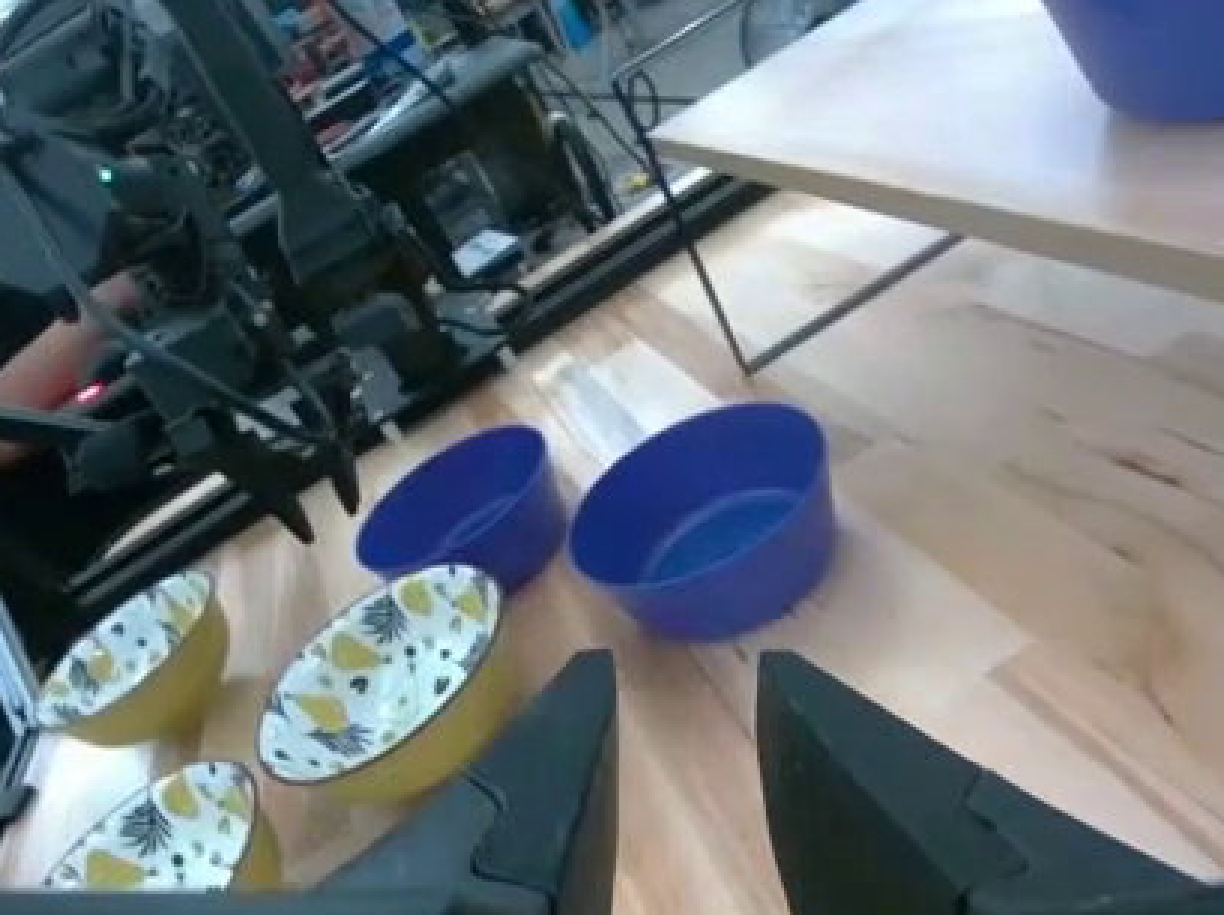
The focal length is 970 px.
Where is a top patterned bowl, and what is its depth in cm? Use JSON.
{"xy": [387, 710], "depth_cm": 45.4}
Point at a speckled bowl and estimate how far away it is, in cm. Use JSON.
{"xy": [187, 841], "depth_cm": 41.6}
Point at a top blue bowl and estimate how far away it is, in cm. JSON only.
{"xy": [1204, 46], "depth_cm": 20.2}
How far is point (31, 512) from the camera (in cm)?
81.2
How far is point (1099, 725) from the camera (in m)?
0.29
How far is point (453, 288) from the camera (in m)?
0.81
